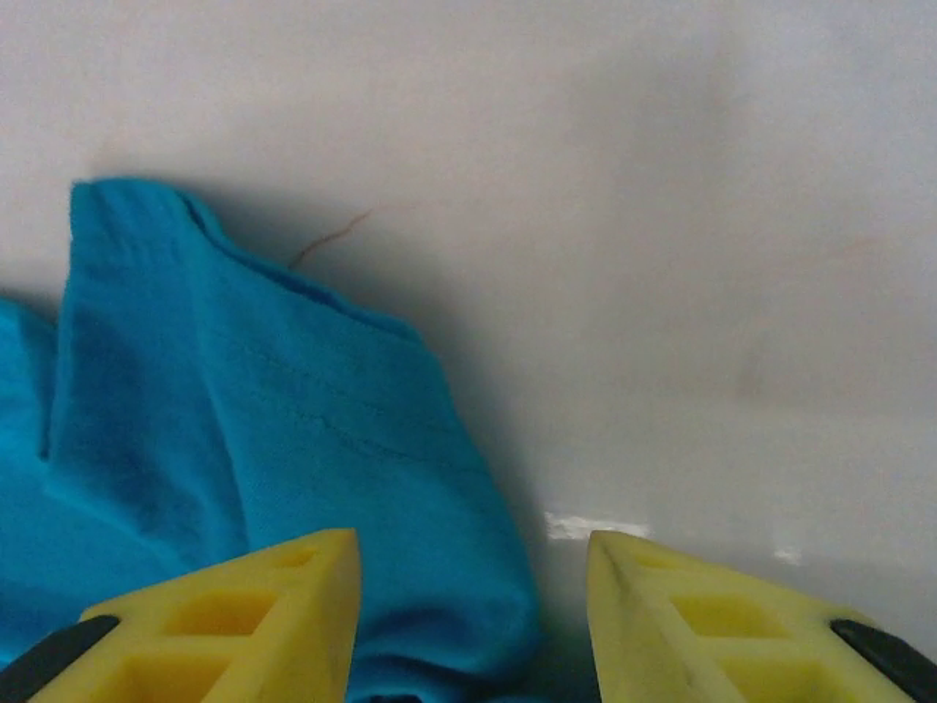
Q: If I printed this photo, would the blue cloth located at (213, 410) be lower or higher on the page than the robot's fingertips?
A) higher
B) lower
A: A) higher
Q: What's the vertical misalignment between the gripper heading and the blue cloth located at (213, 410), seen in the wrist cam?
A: up: 1 millimeter
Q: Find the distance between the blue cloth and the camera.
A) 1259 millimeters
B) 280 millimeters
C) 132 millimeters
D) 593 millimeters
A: C) 132 millimeters
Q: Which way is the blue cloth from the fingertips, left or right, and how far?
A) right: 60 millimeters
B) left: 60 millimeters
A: B) left: 60 millimeters
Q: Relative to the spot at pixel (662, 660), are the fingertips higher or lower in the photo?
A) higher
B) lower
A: A) higher
